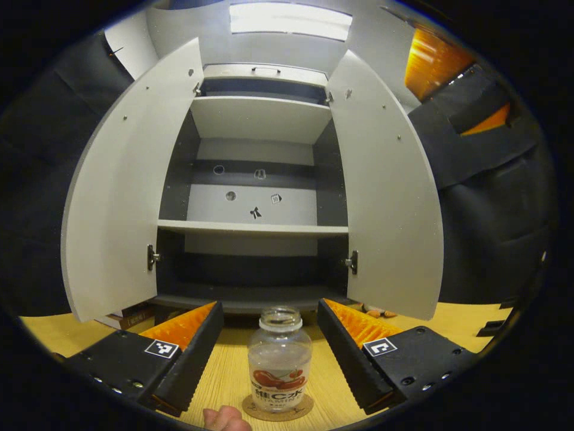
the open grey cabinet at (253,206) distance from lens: 69cm
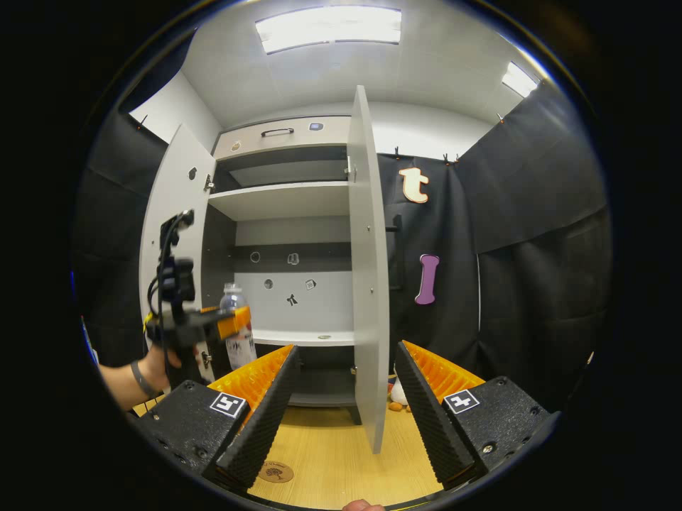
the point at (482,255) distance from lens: 105cm
